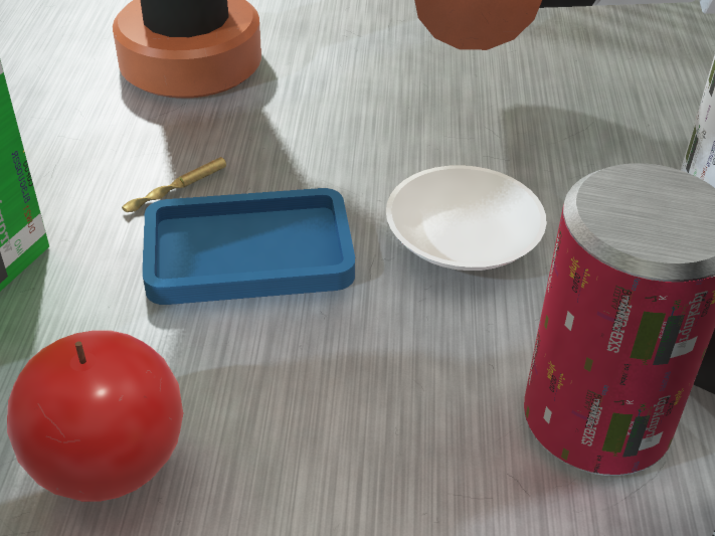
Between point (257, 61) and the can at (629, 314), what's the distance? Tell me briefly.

About 0.375 m, straight-line.

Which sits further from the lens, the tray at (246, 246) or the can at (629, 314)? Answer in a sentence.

The tray is deeper.

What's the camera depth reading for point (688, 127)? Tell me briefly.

0.612 m or so.

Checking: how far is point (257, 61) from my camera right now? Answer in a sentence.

Its depth is about 0.648 m.

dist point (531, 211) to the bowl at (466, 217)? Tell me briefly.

~0.036 m

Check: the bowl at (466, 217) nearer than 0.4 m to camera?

No.

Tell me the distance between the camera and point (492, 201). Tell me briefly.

Looks like 0.543 m.

